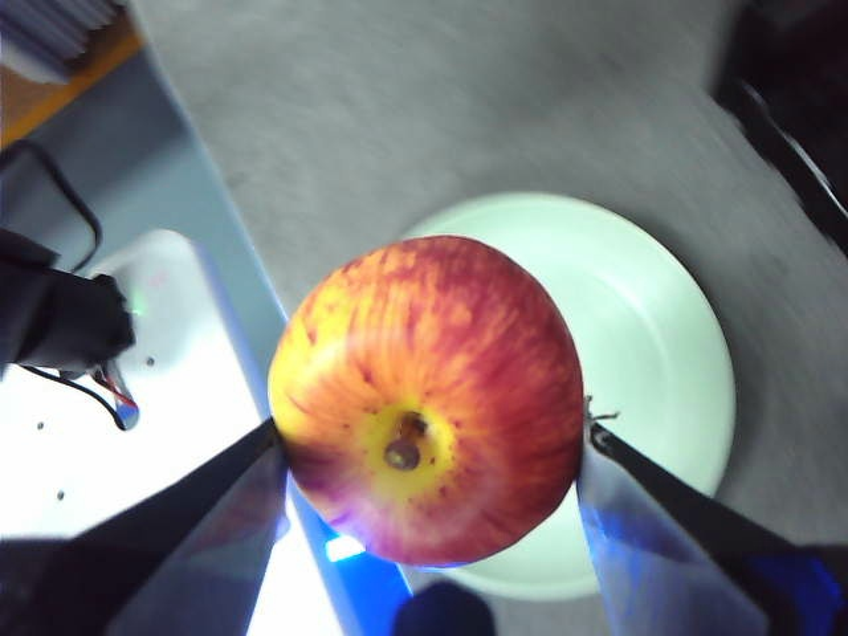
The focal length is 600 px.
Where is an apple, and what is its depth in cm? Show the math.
Location: (425, 380)
Opposite edges: (380, 250), (482, 556)
Apparent size = √((482 - 380)² + (556 - 250)²) = 323 px
Real size ≈ 6.3 cm
Depth = focal length × real size / apparent size = 600 × 6.3 / 323 = 11.7 cm
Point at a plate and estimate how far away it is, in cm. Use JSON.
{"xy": [649, 338], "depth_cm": 31.4}
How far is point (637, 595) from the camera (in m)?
0.099
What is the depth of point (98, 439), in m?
0.394
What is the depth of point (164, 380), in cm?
39.0
